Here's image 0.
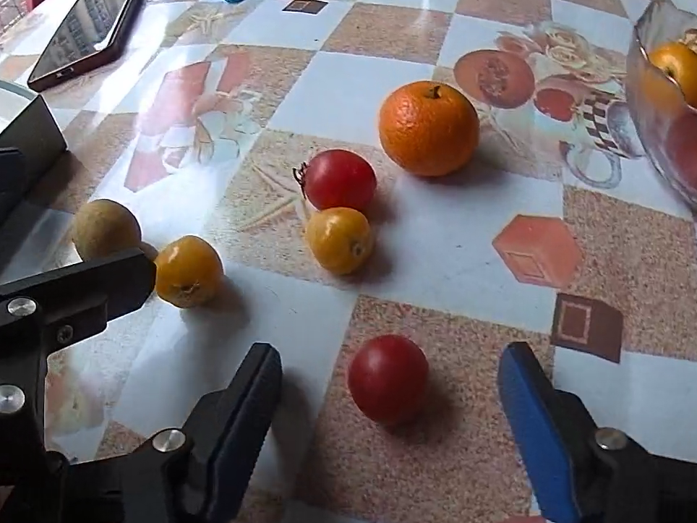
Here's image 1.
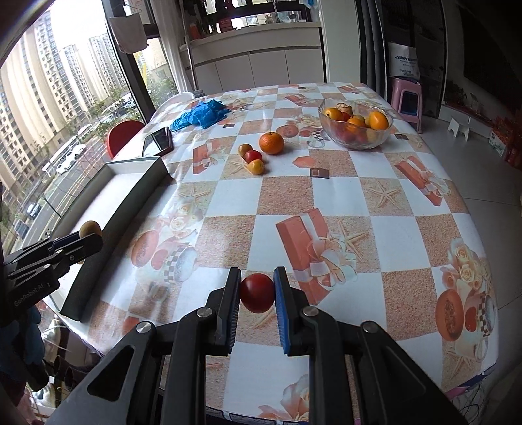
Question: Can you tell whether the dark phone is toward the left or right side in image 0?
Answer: Left

